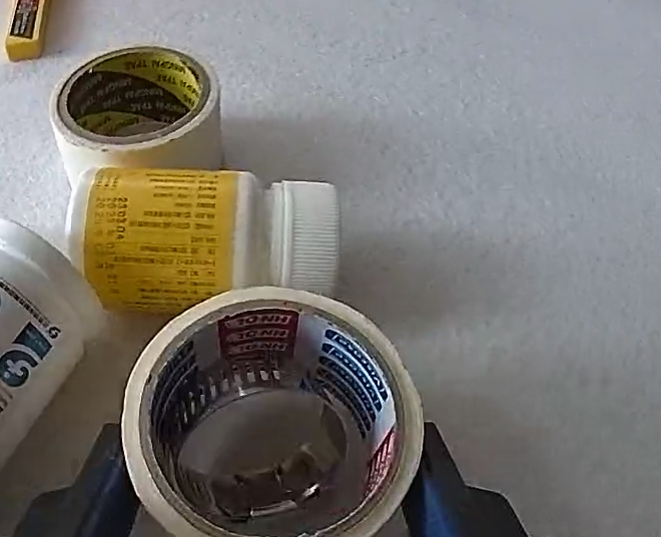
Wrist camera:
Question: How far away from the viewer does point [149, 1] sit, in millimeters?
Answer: 242

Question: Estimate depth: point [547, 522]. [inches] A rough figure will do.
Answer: 5

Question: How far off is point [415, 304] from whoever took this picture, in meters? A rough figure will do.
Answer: 0.17

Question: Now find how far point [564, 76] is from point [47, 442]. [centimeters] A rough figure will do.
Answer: 24

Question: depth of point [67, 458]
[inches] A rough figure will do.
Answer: 5

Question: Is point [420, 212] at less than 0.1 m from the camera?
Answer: nope

